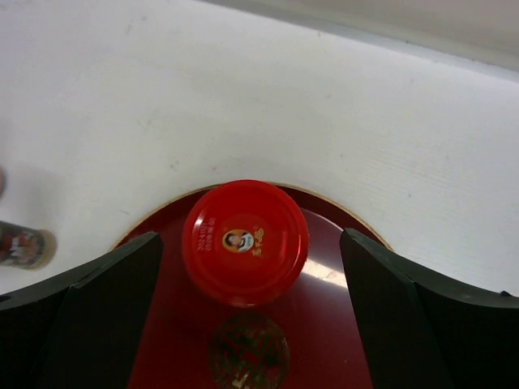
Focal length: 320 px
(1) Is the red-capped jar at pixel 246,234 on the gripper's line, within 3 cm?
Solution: yes
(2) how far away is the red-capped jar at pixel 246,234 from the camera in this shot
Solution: 16.3 cm
